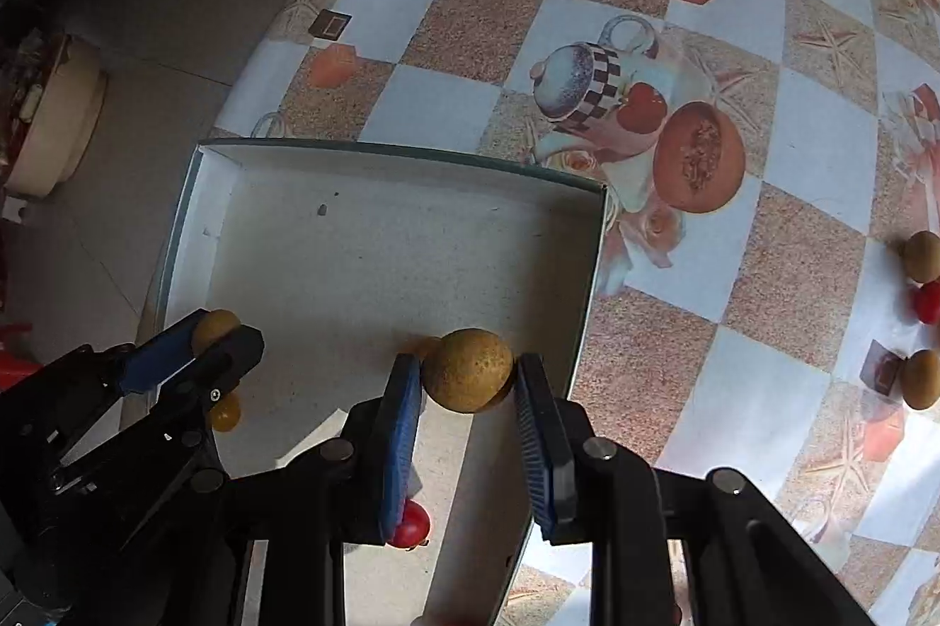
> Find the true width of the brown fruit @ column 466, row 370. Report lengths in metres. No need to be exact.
0.02
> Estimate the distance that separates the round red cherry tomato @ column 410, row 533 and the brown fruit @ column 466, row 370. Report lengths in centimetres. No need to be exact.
10
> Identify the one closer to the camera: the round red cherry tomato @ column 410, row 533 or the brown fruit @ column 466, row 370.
brown fruit
